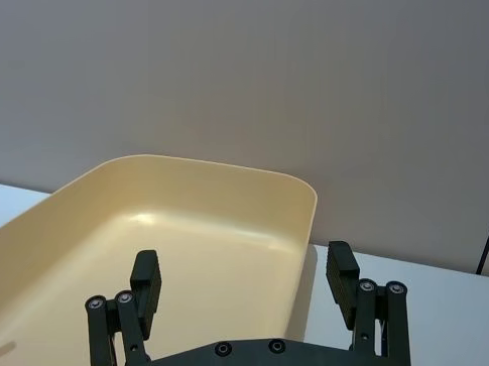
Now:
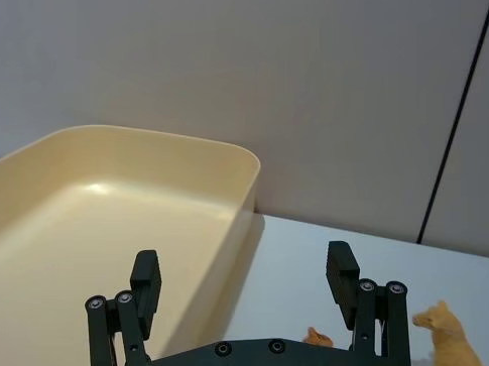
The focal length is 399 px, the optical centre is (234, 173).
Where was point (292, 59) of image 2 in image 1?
[351, 90]
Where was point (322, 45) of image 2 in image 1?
[382, 76]
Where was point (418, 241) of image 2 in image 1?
[478, 272]
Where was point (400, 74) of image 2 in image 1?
[464, 103]
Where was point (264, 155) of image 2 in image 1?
[317, 185]
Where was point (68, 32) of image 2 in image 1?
[119, 64]
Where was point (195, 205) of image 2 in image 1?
[244, 235]
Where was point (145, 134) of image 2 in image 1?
[194, 164]
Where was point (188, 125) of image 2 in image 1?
[238, 155]
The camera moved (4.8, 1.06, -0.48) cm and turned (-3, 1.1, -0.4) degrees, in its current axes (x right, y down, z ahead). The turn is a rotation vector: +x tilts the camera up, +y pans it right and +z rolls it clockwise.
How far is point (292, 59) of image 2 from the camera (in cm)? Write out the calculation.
In image 1: (351, 90)
Lens distortion: small
Without the rotation = (351, 90) rotated by (3, -1.1, 0.4) degrees = (345, 69)
Parallax in x = 345 - 292 = 53 px
Pixels from centre = 345 - 234 = 111 px
Depth = (focal length * move right - pixels from centre * move ahead) / parallax = (399 * 4.8 - 111 * (-0.48)) / 53 = (1915.2 - (-53.28)) / 53 = 1968.48 / 53 = 37.1 cm
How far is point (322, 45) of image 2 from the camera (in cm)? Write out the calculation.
In image 1: (382, 76)
Lens distortion: small
Without the rotation = (382, 76) rotated by (3, -1.1, 0.4) degrees = (376, 55)
Parallax in x = 376 - 322 = 54 px
Pixels from centre = 376 - 234 = 142 px
Depth = (focal length * move right - pixels from centre * move ahead) / parallax = (399 * 4.8 - 142 * (-0.48)) / 54 = (1915.2 - (-68.16)) / 54 = 1983.36 / 54 = 36.7 cm
